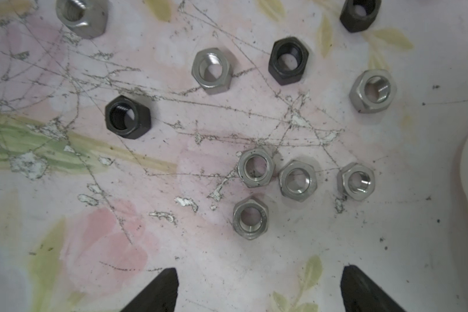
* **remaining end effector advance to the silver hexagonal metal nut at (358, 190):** 0.054 metres
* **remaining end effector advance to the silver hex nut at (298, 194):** 0.048 metres
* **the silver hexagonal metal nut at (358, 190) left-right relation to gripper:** Right
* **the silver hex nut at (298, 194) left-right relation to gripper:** Right
